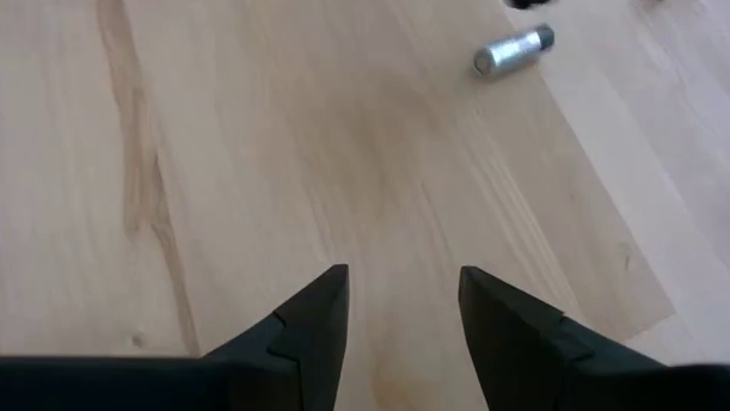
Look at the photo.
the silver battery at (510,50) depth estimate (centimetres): 19
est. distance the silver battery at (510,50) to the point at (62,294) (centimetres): 20
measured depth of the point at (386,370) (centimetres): 12
